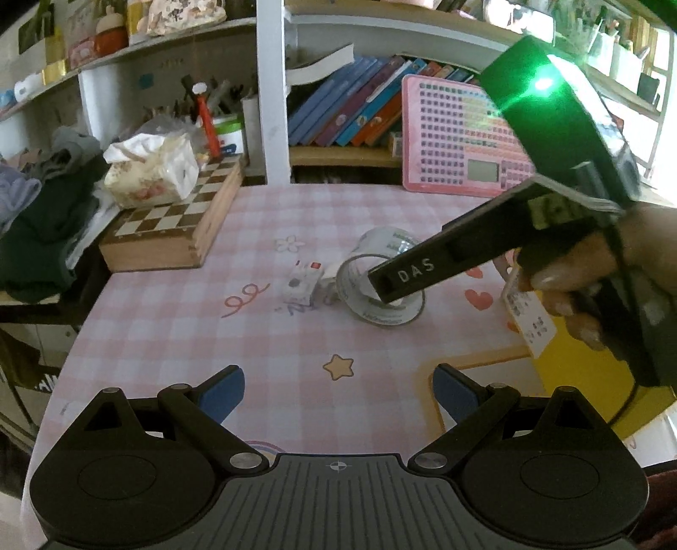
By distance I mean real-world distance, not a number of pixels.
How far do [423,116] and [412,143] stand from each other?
2.25 inches

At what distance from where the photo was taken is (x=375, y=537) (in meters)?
0.040

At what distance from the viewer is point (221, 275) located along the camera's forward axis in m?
0.347

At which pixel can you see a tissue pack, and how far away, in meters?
(152, 169), 0.334 meters

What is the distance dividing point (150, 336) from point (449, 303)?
1.028 feet

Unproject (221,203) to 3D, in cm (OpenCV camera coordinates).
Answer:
(-17.1, -12.7, 42.0)

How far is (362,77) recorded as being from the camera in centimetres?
48.3

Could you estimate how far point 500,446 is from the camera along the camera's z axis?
60mm

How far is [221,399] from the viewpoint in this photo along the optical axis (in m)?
0.108

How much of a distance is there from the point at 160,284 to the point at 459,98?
1.858 ft

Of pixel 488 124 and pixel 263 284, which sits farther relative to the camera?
pixel 488 124

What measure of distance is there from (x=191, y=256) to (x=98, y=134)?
482 mm

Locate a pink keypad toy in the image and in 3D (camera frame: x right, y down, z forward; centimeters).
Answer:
(461, 139), at (21.9, -27.4, 49.3)

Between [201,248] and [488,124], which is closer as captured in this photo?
[201,248]

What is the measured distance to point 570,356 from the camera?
0.695ft

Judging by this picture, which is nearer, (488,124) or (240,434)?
(240,434)

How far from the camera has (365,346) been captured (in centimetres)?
28.1

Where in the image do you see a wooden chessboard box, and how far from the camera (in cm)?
(169, 228), 33.3 cm

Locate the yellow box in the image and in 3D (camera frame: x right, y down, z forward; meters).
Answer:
(593, 380), at (0.197, 0.070, 0.181)

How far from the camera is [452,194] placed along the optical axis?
0.526 m

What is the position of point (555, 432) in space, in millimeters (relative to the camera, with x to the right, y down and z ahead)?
(54, 35, 60)
